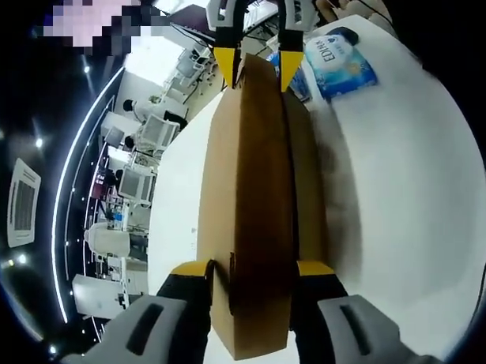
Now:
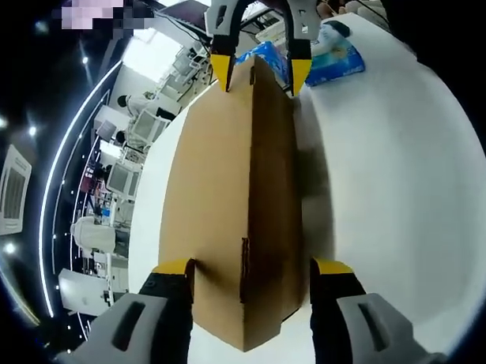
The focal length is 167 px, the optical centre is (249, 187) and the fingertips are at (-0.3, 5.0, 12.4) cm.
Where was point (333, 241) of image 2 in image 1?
[360, 242]
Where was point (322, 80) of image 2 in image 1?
[338, 94]
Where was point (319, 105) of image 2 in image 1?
[337, 119]
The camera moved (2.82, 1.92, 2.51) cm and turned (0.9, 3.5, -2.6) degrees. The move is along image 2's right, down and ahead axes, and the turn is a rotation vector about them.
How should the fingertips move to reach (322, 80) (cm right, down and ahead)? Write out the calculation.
Same point in image 1: (338, 94)
Lens distortion: too large to triangulate
Estimated depth ≈ 19.3 cm
Right of the camera ≈ 10.9 cm
Down from the camera ≈ -15.8 cm
Offset = (right, down, depth) − fingertips = (10.9, -15.8, 19.3) − (-0.3, 5.0, 12.4) = (11.2, -20.8, 6.9) cm
Between the fingers? no
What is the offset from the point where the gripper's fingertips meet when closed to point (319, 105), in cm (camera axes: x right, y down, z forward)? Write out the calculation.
Same point in image 1: (337, 119)
Lens distortion: too large to triangulate
Estimated depth ≈ 19.7 cm
Right of the camera ≈ 9.8 cm
Down from the camera ≈ -11.4 cm
Offset = (right, down, depth) − fingertips = (9.8, -11.4, 19.7) − (-0.3, 5.0, 12.4) = (10.1, -16.4, 7.3) cm
Between the fingers? no
